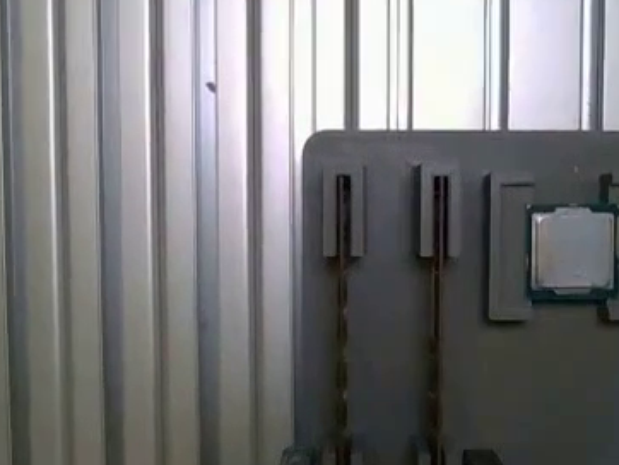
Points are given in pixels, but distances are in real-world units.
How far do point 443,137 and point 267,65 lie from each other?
7.7cm

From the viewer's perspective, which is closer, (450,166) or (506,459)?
(450,166)

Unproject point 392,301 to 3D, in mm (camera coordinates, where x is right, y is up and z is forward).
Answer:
(33, -28, 268)

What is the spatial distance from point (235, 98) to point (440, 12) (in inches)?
3.54

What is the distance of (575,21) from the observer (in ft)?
0.89

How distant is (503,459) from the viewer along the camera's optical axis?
0.880 ft

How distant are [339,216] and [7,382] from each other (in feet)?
0.51

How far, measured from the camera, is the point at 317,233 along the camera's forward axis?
27.0 centimetres

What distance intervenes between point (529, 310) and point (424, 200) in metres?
0.06

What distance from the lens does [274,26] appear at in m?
0.28

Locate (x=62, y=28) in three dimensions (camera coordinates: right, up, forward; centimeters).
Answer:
(-10.0, 8.3, 28.2)

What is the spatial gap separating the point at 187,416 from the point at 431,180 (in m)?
0.14

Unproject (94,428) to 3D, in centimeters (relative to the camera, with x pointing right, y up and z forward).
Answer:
(-8.9, -8.2, 28.3)

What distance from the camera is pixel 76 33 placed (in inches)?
11.04

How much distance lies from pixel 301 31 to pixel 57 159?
0.369 feet

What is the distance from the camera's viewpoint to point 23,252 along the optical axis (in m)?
0.28

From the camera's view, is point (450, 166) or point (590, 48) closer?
point (450, 166)

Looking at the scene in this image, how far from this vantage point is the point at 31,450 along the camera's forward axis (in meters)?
0.28

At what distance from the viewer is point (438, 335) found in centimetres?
26.3

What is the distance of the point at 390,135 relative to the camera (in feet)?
0.88

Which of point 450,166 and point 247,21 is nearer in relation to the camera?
point 450,166
